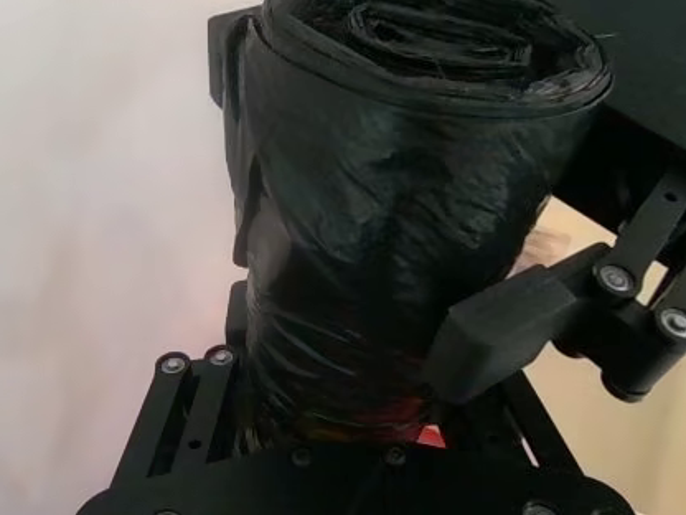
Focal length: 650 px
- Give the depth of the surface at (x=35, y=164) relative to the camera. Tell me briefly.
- The surface at (x=35, y=164) has a depth from the camera of 197 mm.
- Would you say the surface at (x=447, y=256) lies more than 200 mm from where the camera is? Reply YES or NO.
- NO
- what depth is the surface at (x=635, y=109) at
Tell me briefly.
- Relative to the camera, the surface at (x=635, y=109) sits at a depth of 116 mm.
